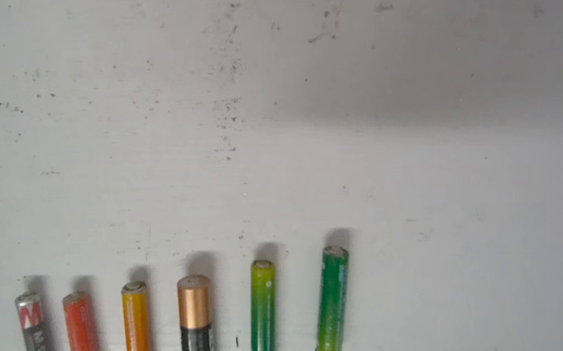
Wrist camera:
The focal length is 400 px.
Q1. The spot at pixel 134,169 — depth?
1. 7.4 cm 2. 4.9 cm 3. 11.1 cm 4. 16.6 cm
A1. 4

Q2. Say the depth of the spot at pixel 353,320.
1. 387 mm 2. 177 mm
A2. 2

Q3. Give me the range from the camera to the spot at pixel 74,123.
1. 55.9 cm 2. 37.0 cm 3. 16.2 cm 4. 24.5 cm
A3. 3

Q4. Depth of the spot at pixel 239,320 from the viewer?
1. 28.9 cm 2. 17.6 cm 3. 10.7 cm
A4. 2

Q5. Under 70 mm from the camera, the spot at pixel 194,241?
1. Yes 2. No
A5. 2

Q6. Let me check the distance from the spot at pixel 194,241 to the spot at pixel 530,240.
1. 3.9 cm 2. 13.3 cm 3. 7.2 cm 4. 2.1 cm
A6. 2

